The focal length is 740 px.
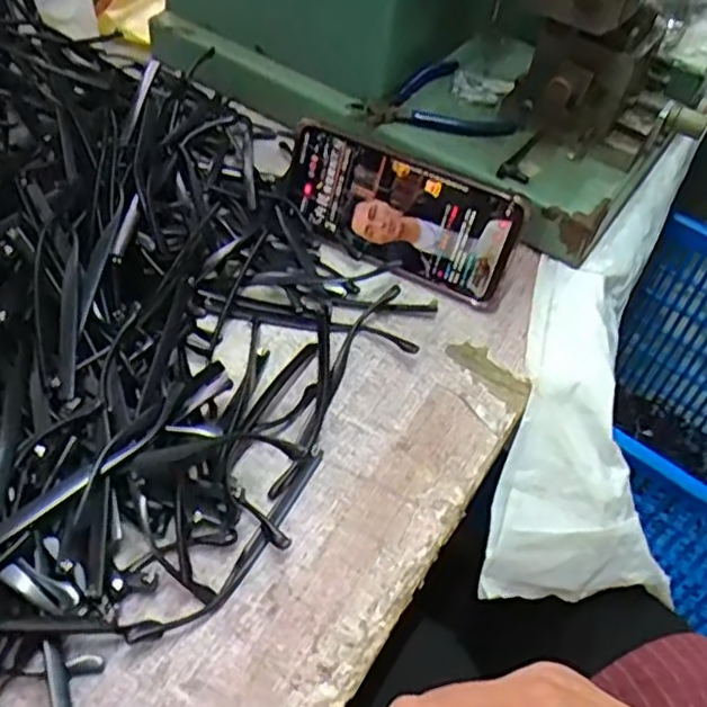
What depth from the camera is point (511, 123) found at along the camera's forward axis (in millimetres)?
563

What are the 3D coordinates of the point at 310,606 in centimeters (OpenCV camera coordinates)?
(-2.1, 12.3, 35.7)

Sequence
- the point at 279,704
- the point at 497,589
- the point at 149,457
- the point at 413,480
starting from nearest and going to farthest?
the point at 279,704 < the point at 149,457 < the point at 413,480 < the point at 497,589

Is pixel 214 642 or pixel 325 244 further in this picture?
pixel 325 244

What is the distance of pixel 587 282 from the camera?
0.519 m

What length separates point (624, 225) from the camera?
556 millimetres

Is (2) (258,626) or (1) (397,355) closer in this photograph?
(2) (258,626)

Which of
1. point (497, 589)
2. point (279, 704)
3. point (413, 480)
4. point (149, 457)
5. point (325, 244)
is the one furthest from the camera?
point (325, 244)

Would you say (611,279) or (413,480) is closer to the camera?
(413,480)

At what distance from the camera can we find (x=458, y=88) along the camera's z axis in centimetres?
60.7

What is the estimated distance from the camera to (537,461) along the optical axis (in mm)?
454

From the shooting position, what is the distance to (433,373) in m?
0.459

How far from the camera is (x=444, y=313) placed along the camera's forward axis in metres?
0.494

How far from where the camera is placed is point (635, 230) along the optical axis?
0.569 metres

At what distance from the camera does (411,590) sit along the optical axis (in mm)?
367

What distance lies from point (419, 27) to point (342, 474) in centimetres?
36.7

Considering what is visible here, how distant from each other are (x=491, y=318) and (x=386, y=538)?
18.1 cm

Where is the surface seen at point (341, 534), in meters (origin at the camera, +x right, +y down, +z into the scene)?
(-0.006, 0.094, 0.383)

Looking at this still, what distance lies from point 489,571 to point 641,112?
1.193 ft

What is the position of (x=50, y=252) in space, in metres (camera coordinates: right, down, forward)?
(-0.174, -0.058, 0.422)

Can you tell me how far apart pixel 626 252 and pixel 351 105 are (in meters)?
0.237

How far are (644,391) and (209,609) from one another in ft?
3.946

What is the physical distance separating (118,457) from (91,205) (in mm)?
173
